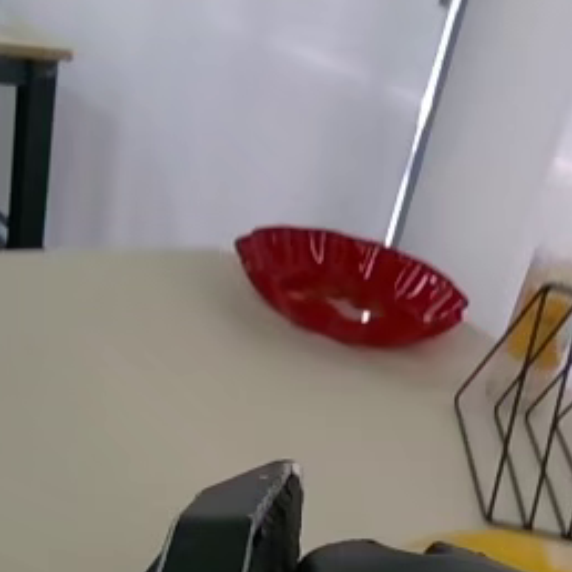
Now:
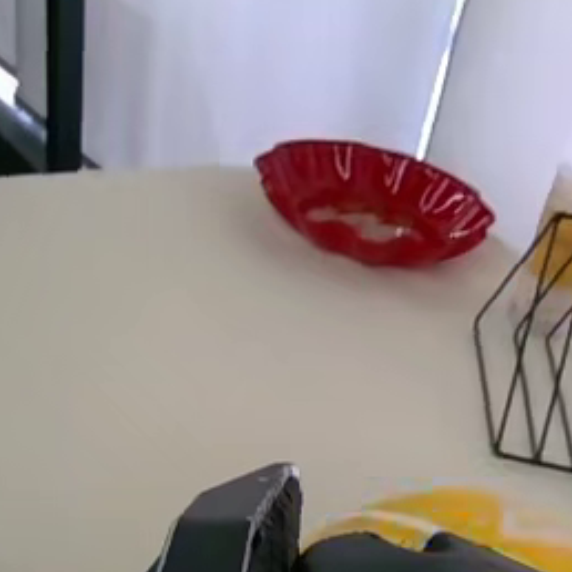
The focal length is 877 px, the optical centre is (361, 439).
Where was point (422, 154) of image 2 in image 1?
[390, 245]
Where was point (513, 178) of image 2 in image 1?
[481, 269]
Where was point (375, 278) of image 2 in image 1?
[354, 356]
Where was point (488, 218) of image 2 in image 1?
[462, 302]
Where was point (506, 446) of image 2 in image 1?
[497, 515]
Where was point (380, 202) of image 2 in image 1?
[353, 287]
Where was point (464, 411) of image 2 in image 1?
[453, 480]
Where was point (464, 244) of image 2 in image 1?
[440, 326]
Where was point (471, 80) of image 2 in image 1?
[437, 177]
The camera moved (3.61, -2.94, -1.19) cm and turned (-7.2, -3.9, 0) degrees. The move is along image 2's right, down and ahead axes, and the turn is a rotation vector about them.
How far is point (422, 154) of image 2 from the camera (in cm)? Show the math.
In image 1: (390, 245)
Lens distortion: small
Without the rotation = (390, 245) rotated by (7.2, 3.9, 0) degrees = (452, 124)
Disparity in x = 452 - 422 = 30 px
Pixels from centre = 452 - 361 = 91 px
Depth = (focal length * move right - pixels from centre * move ahead) / disparity = (877 * 3.61 - 91 * (-1.19)) / 30 = (3165.97 - (-108.29)) / 30 = 3274.26 / 30 = 109.1 cm
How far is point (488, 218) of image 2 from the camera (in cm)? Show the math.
In image 1: (462, 302)
Lens distortion: small
Without the rotation = (462, 302) rotated by (7.2, 3.9, 0) degrees = (527, 184)
Disparity in x = 527 - 488 = 39 px
Pixels from centre = 527 - 361 = 166 px
Depth = (focal length * move right - pixels from centre * move ahead) / disparity = (877 * 3.61 - 166 * (-1.19)) / 39 = (3165.97 - (-197.54)) / 39 = 3363.51 / 39 = 86.2 cm
